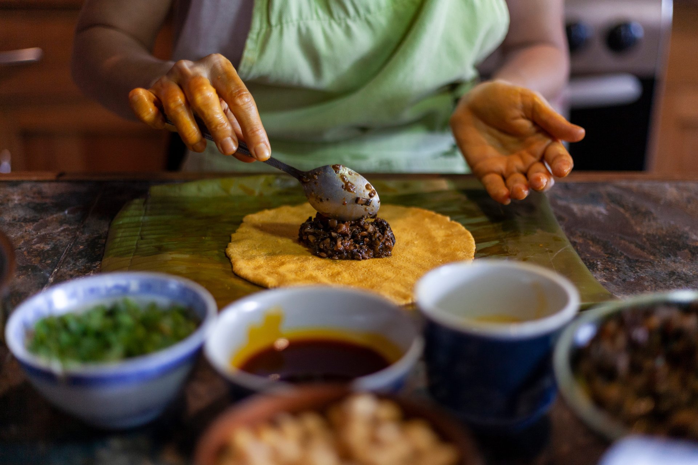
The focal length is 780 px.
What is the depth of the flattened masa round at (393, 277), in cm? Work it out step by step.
Endpoints: (236, 231), (473, 258)
Real span ≈ 17.5 cm
Span in pixels = √((473 - 236)² + (258 - 231)²) = 239 px
Distance = focal length · real span / span in pixels = 780 · 17.5 / 239 = 57.1 cm
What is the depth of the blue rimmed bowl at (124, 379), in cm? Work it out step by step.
Endpoints: (5, 339), (204, 339)
Real span ≈ 9.7 cm
Span in pixels = 204 - 5 = 199 px
Distance = focal length · real span / span in pixels = 780 · 9.7 / 199 = 38.0 cm
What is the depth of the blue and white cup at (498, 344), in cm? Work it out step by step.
Endpoints: (497, 260), (497, 430)
Real span ≈ 8.4 cm
Span in pixels = 430 - 260 = 170 px
Distance = focal length · real span / span in pixels = 780 · 8.4 / 170 = 38.5 cm
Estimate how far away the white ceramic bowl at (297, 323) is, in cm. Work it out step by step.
Endpoints: (205, 342), (423, 339)
Real span ≈ 11.3 cm
Span in pixels = √((423 - 205)² + (342 - 339)²) = 218 px
Distance = focal length · real span / span in pixels = 780 · 11.3 / 218 = 40.4 cm
